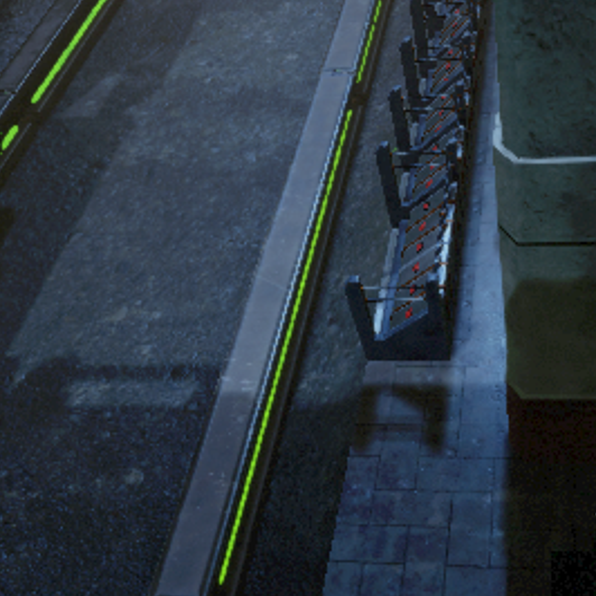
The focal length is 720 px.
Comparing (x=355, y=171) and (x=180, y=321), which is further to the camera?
(x=355, y=171)

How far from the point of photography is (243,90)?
1592 centimetres

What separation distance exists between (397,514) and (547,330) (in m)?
2.67

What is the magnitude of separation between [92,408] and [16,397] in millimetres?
1288

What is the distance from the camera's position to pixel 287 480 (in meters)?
8.91

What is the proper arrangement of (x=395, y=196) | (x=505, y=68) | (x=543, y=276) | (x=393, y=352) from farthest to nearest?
(x=395, y=196), (x=393, y=352), (x=543, y=276), (x=505, y=68)

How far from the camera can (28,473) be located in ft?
33.8

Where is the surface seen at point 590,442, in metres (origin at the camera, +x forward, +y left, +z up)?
(6.43, -2.82, -1.37)

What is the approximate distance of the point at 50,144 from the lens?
53.0ft

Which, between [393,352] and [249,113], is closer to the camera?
[393,352]

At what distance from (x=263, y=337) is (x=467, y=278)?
2.80 meters

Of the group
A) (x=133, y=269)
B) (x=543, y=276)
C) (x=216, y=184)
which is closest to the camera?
(x=543, y=276)

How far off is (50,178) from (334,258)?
6.37 metres

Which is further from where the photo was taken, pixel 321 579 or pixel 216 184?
pixel 216 184

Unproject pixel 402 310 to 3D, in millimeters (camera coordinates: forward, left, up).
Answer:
(8470, -1249, -169)

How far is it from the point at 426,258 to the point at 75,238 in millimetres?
7284

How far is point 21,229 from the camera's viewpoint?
14367 mm

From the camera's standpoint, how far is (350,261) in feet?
37.2

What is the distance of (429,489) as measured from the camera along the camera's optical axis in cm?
716

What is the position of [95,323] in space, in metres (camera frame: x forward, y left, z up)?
(12.11, 2.99, -0.53)

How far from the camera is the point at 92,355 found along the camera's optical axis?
38.1 feet

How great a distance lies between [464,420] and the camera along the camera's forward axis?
25.1 ft

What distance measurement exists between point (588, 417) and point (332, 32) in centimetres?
1092
